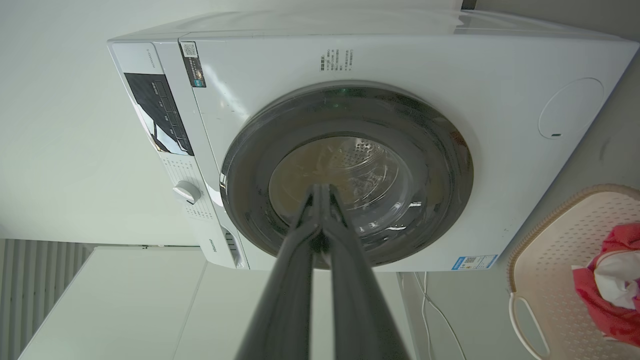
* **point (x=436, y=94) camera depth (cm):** 39
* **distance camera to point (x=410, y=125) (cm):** 39
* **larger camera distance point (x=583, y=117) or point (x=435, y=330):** point (x=435, y=330)
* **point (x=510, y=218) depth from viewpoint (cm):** 57
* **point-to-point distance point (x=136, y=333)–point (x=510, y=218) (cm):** 144
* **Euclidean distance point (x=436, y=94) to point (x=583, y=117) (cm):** 29
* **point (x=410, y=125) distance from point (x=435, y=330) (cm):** 116
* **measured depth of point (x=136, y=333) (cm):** 103
